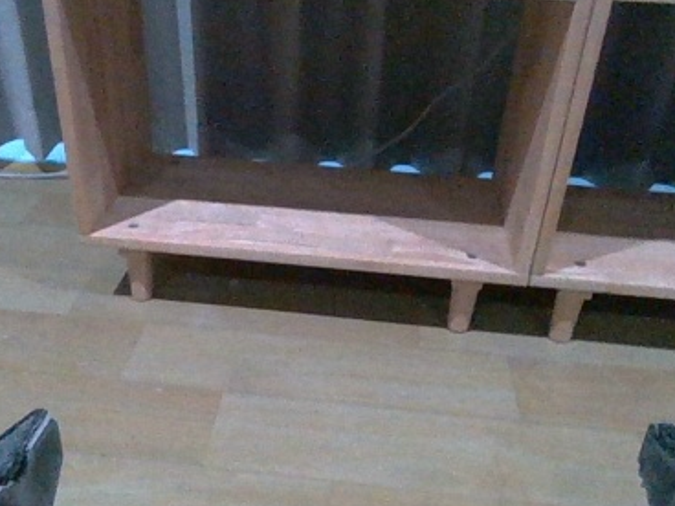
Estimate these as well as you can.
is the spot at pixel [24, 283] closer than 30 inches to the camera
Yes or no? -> no
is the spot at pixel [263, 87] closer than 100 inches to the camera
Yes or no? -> yes
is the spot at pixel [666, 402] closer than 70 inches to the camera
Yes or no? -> yes
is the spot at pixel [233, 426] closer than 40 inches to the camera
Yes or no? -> yes
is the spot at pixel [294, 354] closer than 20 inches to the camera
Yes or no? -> no
